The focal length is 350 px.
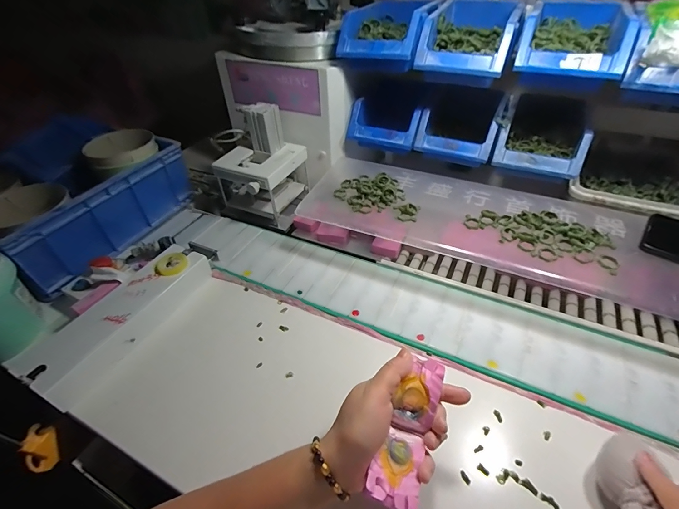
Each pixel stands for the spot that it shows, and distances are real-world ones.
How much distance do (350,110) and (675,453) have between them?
2.100 feet

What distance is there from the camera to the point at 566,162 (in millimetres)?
511

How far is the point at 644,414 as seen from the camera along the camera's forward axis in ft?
1.240

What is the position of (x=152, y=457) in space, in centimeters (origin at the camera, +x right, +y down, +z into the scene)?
(-20.8, 22.6, 38.3)

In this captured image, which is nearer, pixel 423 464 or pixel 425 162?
pixel 423 464

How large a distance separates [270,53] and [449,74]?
12.25 inches

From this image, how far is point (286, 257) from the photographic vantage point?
584mm

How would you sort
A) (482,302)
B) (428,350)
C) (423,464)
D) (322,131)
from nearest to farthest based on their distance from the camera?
1. (423,464)
2. (428,350)
3. (482,302)
4. (322,131)

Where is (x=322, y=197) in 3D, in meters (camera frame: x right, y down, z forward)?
(-0.027, -0.090, 0.550)

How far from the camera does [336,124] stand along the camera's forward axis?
2.101 ft

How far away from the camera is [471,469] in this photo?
0.352 m

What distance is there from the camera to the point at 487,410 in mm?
394

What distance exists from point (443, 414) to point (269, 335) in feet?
0.849

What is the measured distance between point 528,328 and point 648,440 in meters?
0.159

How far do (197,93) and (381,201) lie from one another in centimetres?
116.6

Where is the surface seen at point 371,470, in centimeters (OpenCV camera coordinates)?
(2.6, 17.5, 27.9)

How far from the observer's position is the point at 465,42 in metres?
0.519

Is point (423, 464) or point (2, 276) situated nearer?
point (423, 464)

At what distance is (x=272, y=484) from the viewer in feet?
0.901

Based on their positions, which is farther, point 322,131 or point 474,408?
point 322,131

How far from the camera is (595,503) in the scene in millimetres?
328

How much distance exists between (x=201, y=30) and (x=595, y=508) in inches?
53.28

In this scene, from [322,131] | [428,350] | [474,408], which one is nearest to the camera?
[474,408]
